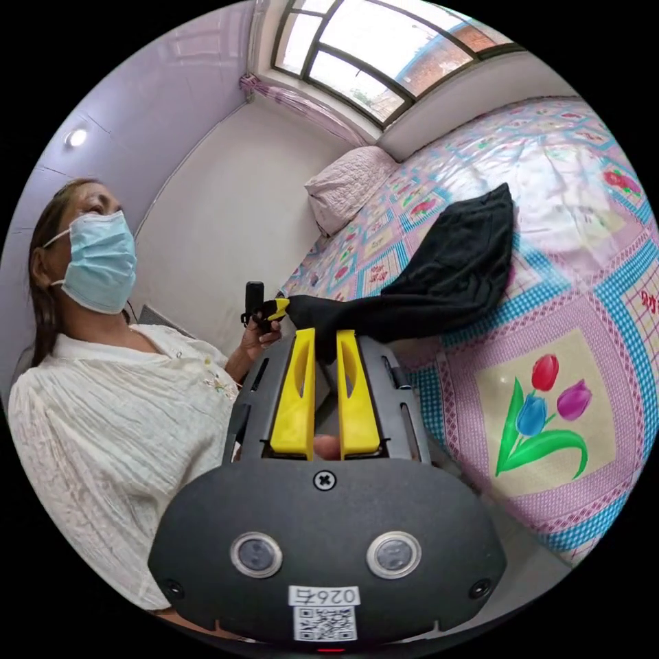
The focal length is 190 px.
(1) Order the point at (272, 222) and the point at (476, 366) by distance to the camera: which is closest?
A. the point at (476, 366)
B. the point at (272, 222)
Solution: A.
(2) depth of the point at (311, 186)
A. 0.94 meters
B. 0.54 meters
C. 0.31 meters
D. 1.64 meters
Solution: D.
(3) Which one is less deep in the scene, the point at (491, 392) or the point at (212, 220)?
A. the point at (212, 220)
B. the point at (491, 392)
Solution: B.
(4) Need depth of the point at (282, 238) from the camera.
A. 1.01 meters
B. 9.42 meters
C. 2.13 meters
D. 4.48 meters
Solution: C.
(5) Distance, the point at (212, 220) to the point at (311, 186)?
A. 1.15 meters
B. 2.20 meters
Solution: A.
